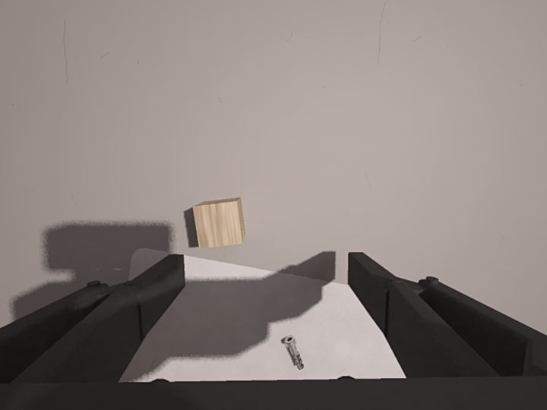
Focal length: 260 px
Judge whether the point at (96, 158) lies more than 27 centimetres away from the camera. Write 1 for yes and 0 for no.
0
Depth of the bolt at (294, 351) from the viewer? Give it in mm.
The camera is 177 millimetres from the bolt at (294, 351).
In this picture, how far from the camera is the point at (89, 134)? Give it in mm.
162 millimetres from the camera.
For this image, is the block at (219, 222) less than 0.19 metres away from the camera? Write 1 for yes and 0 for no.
1
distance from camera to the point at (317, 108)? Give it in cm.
The point at (317, 108) sits about 16.4 centimetres away.
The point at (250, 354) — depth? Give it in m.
The point at (250, 354) sits about 0.183 metres away.
